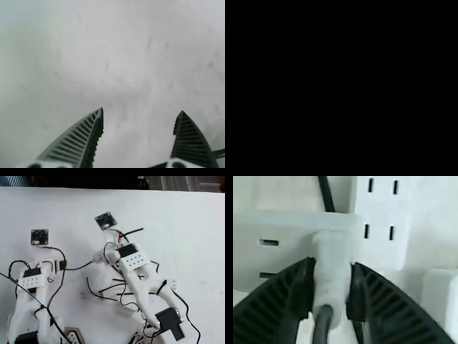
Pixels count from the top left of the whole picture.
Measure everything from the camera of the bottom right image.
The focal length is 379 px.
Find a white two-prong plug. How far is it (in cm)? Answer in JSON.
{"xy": [331, 264], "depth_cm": 12.6}
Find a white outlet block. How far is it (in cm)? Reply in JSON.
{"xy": [269, 249], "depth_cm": 14.6}
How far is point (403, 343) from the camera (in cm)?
9.3
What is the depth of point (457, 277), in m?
0.172
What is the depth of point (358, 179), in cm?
18.2
